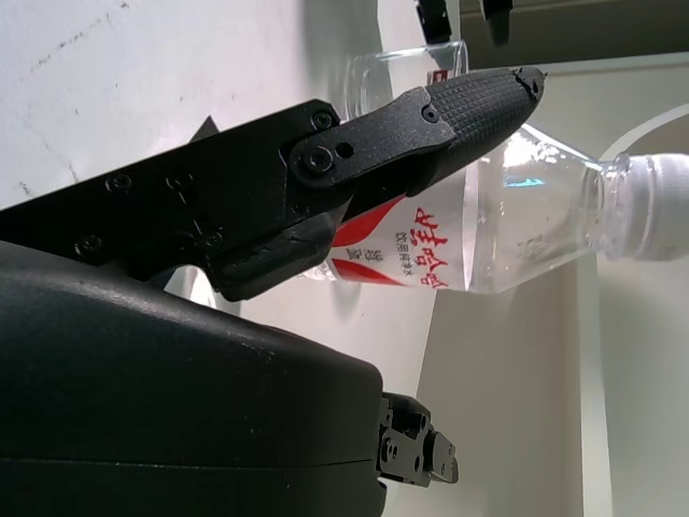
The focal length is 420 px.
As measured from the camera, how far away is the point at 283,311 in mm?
249

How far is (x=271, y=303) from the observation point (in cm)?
23.6

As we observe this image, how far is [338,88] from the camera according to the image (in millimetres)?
260

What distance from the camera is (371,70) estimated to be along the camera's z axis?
258 mm

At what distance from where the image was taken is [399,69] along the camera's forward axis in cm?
25.4

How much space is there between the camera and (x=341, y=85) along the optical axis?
26.3 centimetres
